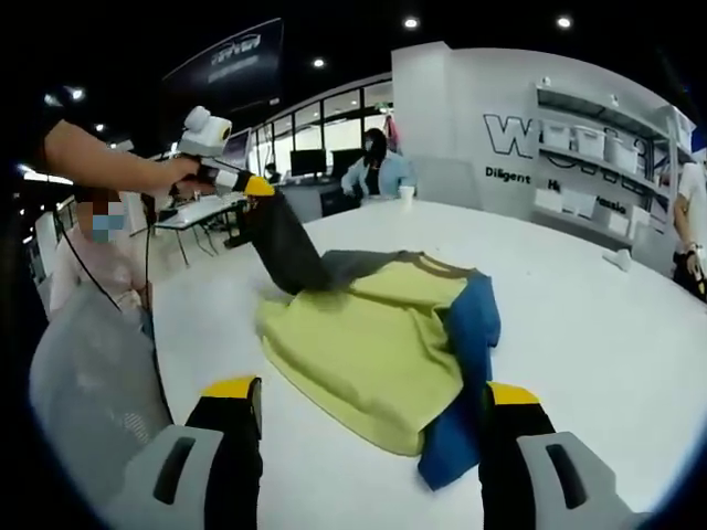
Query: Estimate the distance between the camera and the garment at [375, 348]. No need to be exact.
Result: around 0.27 m
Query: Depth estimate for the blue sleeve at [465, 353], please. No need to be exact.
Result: around 0.20 m
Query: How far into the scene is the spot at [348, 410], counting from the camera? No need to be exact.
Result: around 0.19 m
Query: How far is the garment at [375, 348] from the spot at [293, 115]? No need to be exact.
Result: around 5.68 m
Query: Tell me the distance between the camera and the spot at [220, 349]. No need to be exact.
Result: around 0.26 m
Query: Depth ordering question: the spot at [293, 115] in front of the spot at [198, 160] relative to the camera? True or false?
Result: false
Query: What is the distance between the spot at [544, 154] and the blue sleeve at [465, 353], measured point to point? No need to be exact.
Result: around 2.64 m
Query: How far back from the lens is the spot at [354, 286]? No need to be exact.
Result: around 0.37 m
